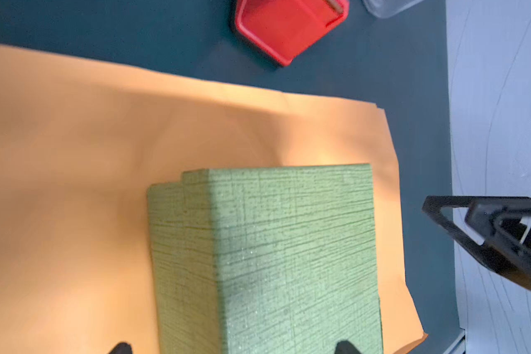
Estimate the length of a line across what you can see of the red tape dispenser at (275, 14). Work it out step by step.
Physical span ≈ 7.6 cm
Edge pixels: (235, 14), (347, 14)
Span in pixels = 347 - 235 = 112 px
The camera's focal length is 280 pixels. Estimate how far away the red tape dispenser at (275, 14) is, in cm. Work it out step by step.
Distance from the camera = focal length × physical span / span in pixels = 280 × 7.6 / 112 = 19.0 cm
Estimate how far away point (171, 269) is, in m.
0.14
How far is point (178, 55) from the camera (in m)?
0.18
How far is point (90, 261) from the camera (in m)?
0.15
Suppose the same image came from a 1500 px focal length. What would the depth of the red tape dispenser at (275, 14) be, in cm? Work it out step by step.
Distance from the camera = focal length × physical span / span in pixels = 1500 × 7.6 / 112 = 101.8 cm
